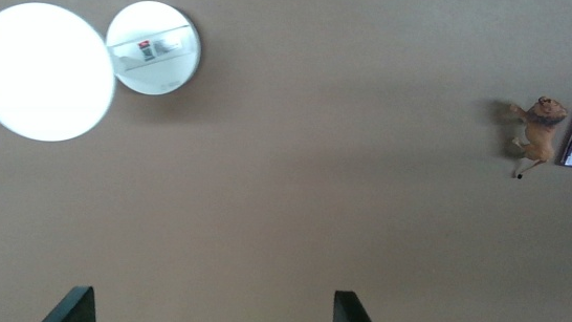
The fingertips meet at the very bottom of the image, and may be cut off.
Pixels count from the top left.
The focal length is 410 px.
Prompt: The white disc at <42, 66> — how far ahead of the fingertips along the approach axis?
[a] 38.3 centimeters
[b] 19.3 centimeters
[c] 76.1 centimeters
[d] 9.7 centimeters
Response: [b]

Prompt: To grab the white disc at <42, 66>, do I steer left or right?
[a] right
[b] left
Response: [b]

